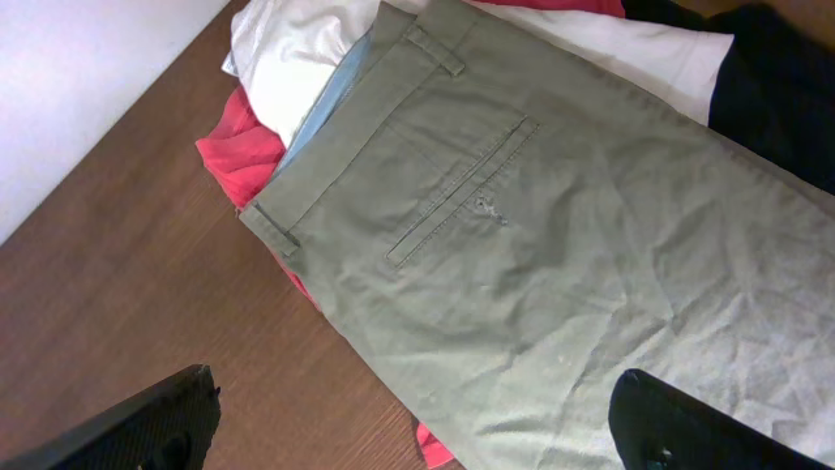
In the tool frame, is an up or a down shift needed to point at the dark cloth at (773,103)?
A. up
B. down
A
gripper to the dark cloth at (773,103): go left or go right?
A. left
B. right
B
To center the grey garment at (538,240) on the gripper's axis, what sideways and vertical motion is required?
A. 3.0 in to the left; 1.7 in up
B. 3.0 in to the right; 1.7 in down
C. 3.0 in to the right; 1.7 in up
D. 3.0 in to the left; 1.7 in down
B
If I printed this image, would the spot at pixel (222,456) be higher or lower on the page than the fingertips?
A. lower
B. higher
A
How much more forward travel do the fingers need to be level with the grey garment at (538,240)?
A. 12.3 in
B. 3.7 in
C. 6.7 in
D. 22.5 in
C
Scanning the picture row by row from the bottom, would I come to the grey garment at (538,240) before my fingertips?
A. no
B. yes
A
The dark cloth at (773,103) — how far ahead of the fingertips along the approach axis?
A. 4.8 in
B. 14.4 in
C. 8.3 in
C
